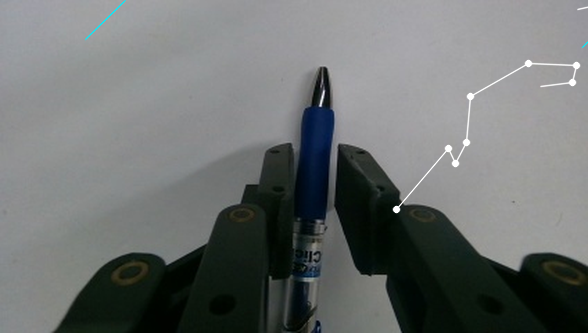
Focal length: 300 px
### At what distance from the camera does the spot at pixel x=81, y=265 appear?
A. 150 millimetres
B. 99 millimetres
B.

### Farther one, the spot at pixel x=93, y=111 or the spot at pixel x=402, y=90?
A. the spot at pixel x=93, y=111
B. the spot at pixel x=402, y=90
B.

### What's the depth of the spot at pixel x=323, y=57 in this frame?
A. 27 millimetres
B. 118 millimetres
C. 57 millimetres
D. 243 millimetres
B.

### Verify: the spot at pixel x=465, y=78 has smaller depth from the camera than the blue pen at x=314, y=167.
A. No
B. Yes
A.

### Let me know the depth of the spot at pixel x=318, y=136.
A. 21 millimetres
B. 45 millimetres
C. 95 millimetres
C.

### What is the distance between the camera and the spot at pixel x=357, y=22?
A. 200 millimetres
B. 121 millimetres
B.

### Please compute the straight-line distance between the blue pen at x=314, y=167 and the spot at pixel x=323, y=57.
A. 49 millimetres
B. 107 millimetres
A.

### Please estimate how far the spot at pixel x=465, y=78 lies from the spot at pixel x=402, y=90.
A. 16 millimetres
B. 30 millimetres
B.

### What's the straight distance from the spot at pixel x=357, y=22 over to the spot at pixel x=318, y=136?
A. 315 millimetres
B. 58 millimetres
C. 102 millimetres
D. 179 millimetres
B.

